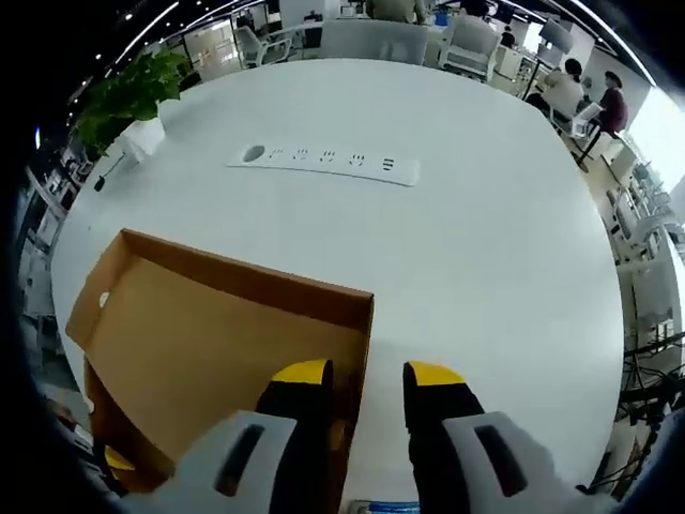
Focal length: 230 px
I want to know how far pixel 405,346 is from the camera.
0.193 metres
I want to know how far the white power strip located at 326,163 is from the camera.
0.288 metres
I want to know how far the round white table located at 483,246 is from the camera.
0.235 metres
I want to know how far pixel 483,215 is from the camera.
0.254 metres
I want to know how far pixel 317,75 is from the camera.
0.462 metres
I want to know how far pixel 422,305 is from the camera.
0.208 metres
